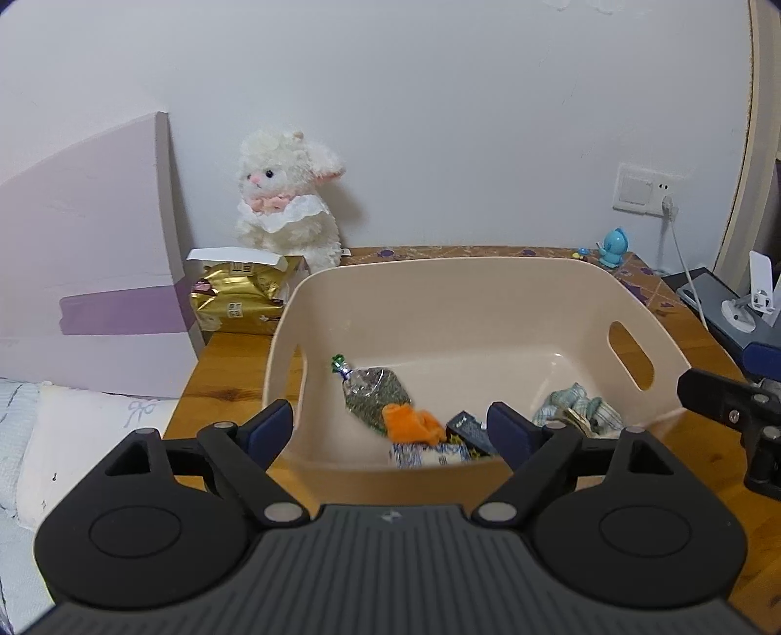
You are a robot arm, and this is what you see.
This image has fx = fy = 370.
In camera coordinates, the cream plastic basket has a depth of 0.37m.
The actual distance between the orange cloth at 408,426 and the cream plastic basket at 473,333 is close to 0.14m.
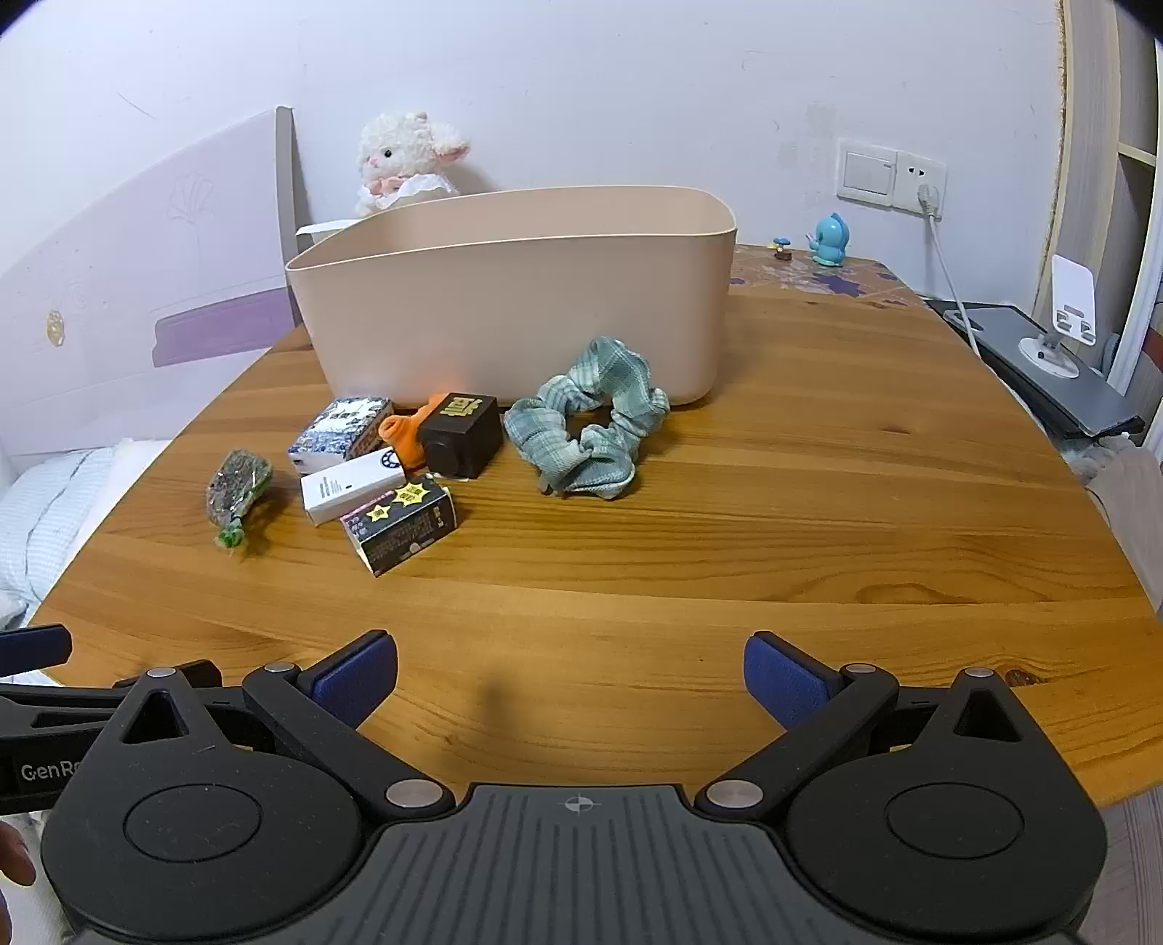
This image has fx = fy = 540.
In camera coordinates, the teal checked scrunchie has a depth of 0.28m.
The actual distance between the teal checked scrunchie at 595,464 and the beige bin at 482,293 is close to 0.12m.
